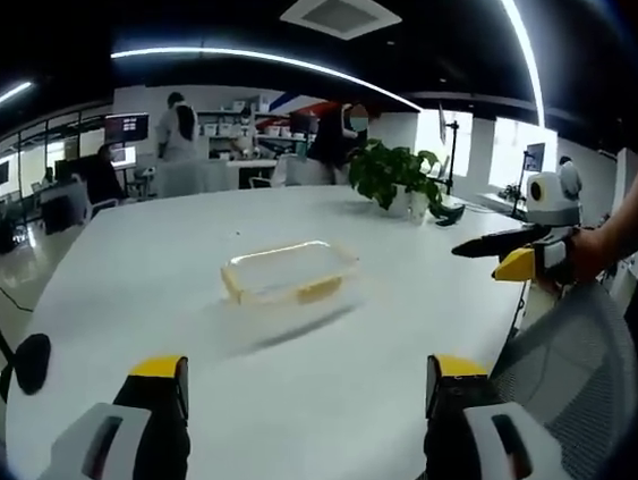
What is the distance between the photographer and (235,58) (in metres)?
3.556

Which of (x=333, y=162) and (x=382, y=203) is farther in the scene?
(x=333, y=162)

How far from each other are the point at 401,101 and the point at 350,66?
6.410 ft

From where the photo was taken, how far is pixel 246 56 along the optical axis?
11.643 ft

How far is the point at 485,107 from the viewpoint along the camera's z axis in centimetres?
432.7

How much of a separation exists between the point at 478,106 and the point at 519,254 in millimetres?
6803

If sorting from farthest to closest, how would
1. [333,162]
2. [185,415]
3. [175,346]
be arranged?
1. [333,162]
2. [175,346]
3. [185,415]

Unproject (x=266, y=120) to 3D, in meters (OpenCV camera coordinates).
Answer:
(-1.259, -2.894, 5.237)

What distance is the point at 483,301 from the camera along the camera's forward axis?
1.254ft

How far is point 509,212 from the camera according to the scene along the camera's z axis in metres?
2.878

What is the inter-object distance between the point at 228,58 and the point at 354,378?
5.317 meters

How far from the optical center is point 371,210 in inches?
37.67

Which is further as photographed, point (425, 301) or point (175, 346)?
point (425, 301)

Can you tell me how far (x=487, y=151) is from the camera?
454.3cm

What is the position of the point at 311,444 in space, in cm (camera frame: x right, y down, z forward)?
(-0.7, 17.7, 15.2)

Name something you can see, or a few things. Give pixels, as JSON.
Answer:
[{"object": "clear rectangular container", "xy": [289, 272]}]

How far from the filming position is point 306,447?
0.149m

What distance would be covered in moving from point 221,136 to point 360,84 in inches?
138.36
